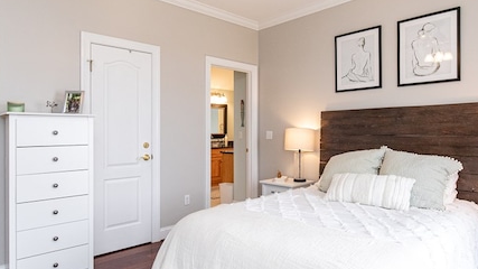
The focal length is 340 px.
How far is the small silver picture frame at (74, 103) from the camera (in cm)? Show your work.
Opposite edges: (73, 90), (73, 113)
Actual size ≈ 19.5 cm
Size in the image = 113 - 90 = 23 px
Depth = focal length · actual size / size in the image = 340 · 19.5 / 23 = 288.3 cm
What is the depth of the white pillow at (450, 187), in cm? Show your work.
Opposite edges: (451, 173), (449, 205)
Actual size ≈ 24.0 cm
Size in the image = √((451 - 449)² + (205 - 173)²) = 32 px
Depth = focal length · actual size / size in the image = 340 · 24.0 / 32 = 255.0 cm
